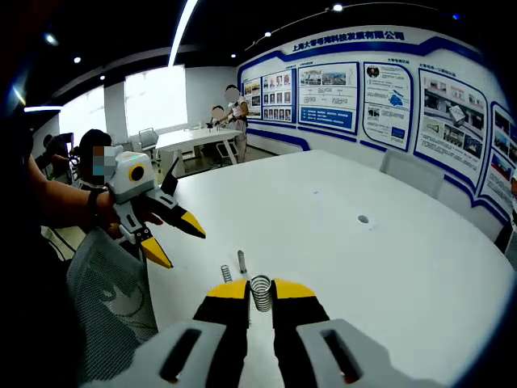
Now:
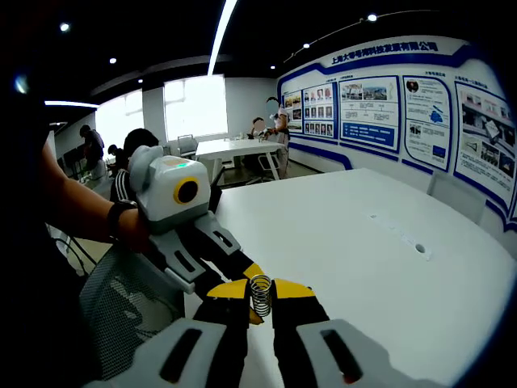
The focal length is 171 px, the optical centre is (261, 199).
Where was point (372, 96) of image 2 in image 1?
[331, 81]
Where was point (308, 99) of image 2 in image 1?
[268, 85]
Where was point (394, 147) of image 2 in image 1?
[352, 129]
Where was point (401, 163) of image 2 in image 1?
[359, 144]
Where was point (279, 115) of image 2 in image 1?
[239, 104]
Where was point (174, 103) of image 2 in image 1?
[135, 97]
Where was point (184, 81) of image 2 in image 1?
[145, 74]
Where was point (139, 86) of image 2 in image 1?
[101, 83]
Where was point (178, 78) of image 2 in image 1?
[139, 72]
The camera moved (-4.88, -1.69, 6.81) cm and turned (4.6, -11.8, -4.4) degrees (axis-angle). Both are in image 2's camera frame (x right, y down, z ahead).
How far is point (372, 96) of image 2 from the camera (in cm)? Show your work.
Match in image 1: (331, 81)
Lens distortion: too large to triangulate
Depth by eye ≈ 170.5 cm
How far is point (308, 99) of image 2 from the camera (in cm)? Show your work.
Match in image 1: (268, 85)
Lens distortion: too large to triangulate
Depth by eye ≈ 310.4 cm
